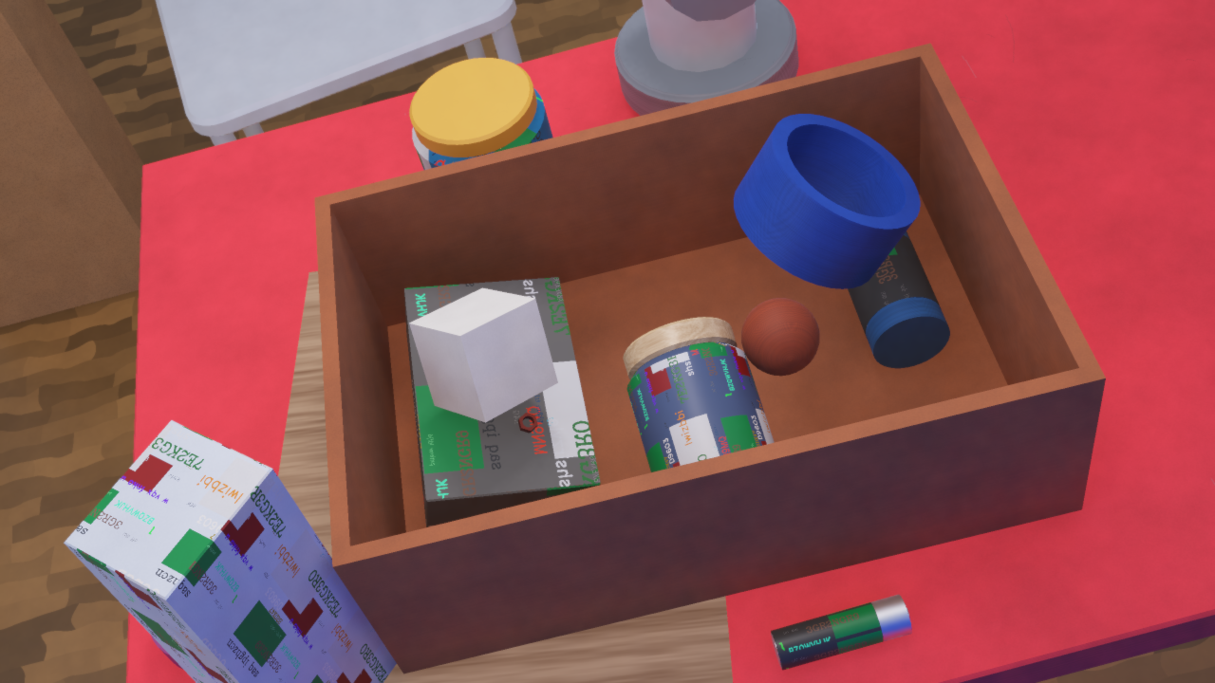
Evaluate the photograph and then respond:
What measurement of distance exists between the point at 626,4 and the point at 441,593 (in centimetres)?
189.0

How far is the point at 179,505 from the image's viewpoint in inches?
23.80

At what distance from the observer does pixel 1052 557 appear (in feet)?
2.397

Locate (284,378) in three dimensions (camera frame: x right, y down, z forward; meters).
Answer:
(-0.212, 0.025, 0.903)

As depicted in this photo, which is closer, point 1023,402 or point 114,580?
point 114,580

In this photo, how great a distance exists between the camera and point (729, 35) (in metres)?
0.949

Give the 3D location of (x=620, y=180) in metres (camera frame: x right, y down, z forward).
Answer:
(0.008, -0.099, 0.847)

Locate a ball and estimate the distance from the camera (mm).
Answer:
(780, 337), 732 mm

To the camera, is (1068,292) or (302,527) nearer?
(302,527)

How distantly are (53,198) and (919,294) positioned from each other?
1592mm

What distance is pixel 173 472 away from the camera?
0.616 meters

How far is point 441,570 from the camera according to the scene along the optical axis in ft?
2.232

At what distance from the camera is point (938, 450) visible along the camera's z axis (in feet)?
2.213

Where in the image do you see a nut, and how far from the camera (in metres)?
[532,418], 0.776 metres

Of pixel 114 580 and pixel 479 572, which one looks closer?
pixel 114 580

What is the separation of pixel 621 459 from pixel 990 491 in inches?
8.48

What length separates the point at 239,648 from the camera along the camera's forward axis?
63.0 centimetres

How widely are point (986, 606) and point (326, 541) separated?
37.9cm

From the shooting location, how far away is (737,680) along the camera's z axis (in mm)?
718
